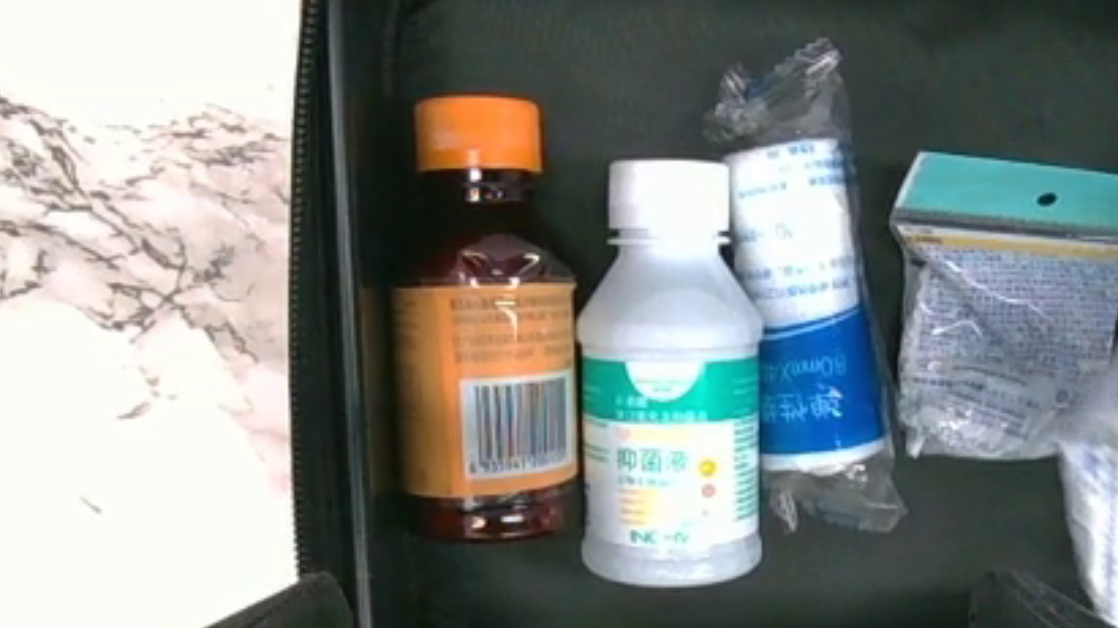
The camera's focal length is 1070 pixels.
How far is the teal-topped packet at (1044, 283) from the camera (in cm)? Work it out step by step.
Real span ≈ 7.5 cm
Endpoints: (1026, 458), (1057, 166)
Span in the image = √((1057 - 1026)² + (458 - 166)²) = 294 px
Depth = focal length · real span / span in the image = 1070 · 7.5 / 294 = 27.3 cm
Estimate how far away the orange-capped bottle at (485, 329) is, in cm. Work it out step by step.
Real span ≈ 10.0 cm
Endpoints: (485, 96), (485, 539)
Span in the image = 539 - 96 = 443 px
Depth = focal length · real span / span in the image = 1070 · 10.0 / 443 = 24.2 cm
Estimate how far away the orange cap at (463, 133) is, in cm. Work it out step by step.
Real span ≈ 2.7 cm
Endpoints: (417, 133), (539, 133)
Span in the image = 539 - 417 = 122 px
Depth = focal length · real span / span in the image = 1070 · 2.7 / 122 = 23.7 cm
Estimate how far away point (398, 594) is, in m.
0.25
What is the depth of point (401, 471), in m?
0.25
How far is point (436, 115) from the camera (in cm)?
23.7
